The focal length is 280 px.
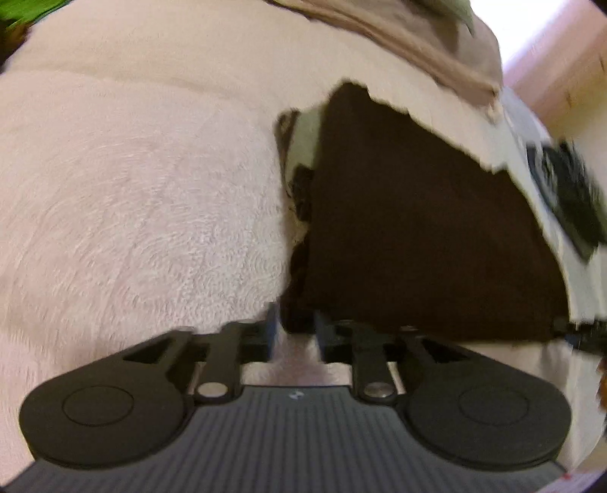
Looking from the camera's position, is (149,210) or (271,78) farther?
(271,78)

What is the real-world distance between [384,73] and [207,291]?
40.7cm

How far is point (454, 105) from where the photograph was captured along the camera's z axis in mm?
436

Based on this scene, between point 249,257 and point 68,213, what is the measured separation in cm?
12.5

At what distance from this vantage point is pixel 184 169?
0.569 ft

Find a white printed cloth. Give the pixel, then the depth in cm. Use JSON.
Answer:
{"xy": [306, 140], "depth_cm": 21.7}

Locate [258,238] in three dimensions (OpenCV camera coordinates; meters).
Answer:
(-0.029, -0.005, 0.175)

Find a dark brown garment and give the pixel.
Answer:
(417, 228)

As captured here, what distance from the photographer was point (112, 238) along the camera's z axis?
0.137 meters

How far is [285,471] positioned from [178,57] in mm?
323

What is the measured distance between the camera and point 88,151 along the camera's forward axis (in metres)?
0.148

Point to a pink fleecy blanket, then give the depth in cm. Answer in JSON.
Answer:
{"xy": [133, 209], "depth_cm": 14.9}

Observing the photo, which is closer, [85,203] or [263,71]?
[85,203]

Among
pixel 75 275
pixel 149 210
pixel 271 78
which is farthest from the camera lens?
pixel 271 78

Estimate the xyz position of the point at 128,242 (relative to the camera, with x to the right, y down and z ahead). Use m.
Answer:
(-0.103, -0.003, 0.141)

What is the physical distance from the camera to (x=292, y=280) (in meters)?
0.171

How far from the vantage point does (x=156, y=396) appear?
54 mm

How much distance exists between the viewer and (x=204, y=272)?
153 millimetres

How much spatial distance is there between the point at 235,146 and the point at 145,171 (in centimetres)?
7.1

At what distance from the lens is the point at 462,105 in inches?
18.17
